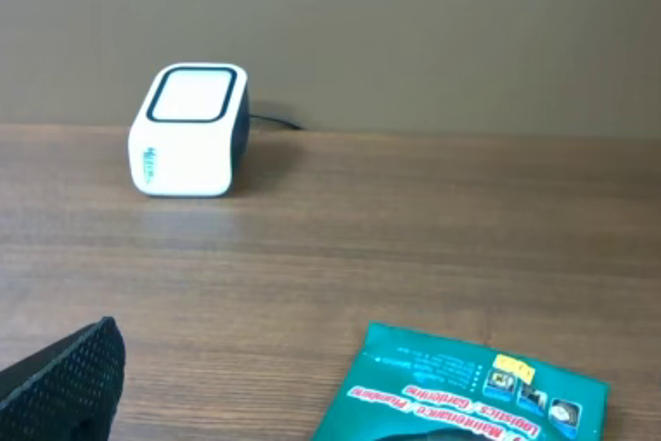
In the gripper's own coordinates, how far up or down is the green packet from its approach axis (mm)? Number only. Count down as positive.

+162

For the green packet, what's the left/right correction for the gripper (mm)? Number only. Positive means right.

+24

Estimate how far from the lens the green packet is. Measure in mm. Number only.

281

